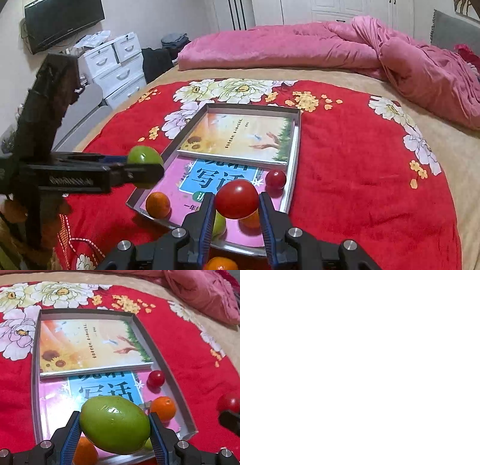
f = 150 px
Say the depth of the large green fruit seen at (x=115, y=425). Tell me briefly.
It's about 9.1 centimeters away.

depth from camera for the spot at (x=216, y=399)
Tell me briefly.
30.4 centimeters.

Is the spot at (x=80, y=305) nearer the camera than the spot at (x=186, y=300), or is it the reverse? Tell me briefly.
The spot at (x=80, y=305) is in front.

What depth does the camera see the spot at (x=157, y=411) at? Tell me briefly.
21.3 centimeters, roughly.

